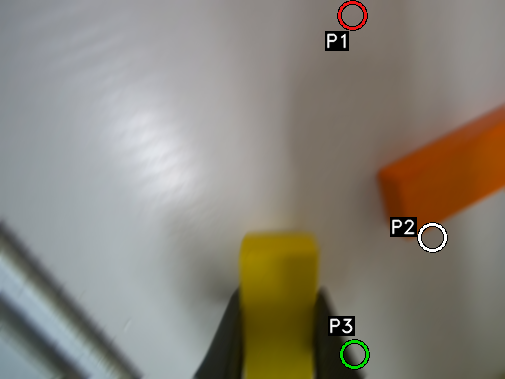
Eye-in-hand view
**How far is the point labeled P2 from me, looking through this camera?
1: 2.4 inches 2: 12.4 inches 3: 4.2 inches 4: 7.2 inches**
3

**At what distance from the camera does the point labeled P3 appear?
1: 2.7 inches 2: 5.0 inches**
2

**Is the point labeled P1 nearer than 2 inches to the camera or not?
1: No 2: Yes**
1

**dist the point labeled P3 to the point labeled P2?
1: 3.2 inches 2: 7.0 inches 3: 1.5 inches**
1

